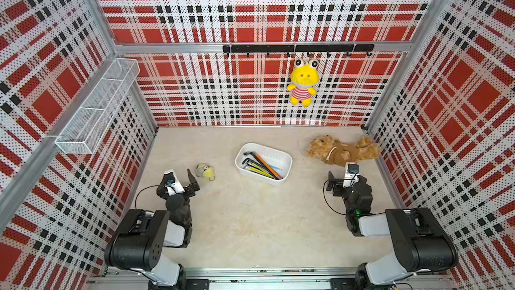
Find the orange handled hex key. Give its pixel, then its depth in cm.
(258, 156), 109.1 cm
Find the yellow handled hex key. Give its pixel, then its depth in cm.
(253, 169), 106.0 cm
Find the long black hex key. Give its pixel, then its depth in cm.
(262, 167), 105.7 cm
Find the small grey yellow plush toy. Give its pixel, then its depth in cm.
(202, 170), 100.6 cm
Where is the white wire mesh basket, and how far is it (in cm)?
(83, 134), 69.9 cm
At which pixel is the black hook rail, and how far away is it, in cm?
(348, 49), 90.9 cm
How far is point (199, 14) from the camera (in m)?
0.837
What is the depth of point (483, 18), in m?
0.661
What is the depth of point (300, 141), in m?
1.187
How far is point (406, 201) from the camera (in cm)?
99.5
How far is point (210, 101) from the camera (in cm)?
118.2
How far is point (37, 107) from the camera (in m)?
0.596
